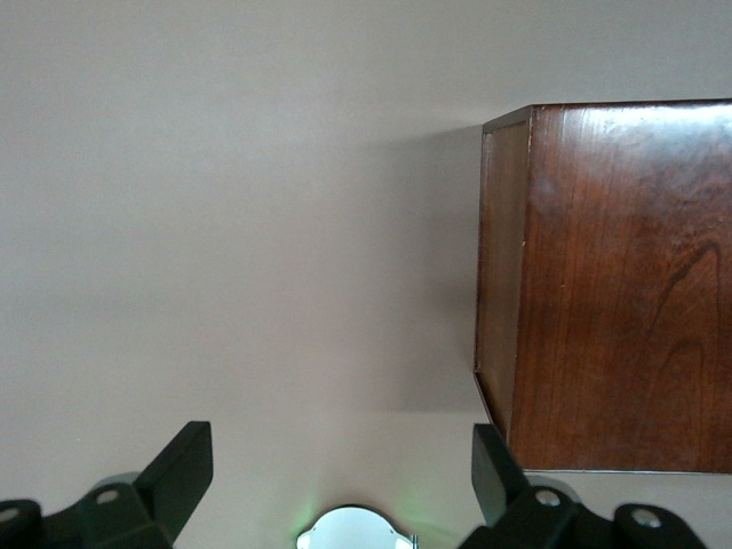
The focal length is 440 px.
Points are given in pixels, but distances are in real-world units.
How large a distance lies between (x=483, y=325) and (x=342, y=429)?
0.905 ft

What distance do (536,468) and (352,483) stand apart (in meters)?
0.356

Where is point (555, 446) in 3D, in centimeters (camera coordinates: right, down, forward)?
(18.1, 16.3, 43.0)

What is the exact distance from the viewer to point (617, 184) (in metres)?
0.365

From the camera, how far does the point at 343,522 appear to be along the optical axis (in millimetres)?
692

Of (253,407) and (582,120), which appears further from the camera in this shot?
(253,407)

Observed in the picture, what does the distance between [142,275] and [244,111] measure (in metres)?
0.276

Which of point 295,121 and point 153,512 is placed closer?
point 153,512

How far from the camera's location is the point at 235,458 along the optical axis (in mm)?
705

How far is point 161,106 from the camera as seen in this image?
1.889ft

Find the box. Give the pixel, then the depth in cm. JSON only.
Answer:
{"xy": [618, 286], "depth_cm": 38.6}

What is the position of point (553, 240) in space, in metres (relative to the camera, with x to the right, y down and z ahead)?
(0.157, -0.033, 0.379)

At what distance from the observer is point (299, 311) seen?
0.636 m

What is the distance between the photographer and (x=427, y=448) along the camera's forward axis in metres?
0.680

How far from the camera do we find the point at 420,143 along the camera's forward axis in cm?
56.8

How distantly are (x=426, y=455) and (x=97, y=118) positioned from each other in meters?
0.670

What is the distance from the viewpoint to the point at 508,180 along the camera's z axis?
436 millimetres

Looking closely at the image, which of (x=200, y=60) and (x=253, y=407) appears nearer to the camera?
(x=200, y=60)
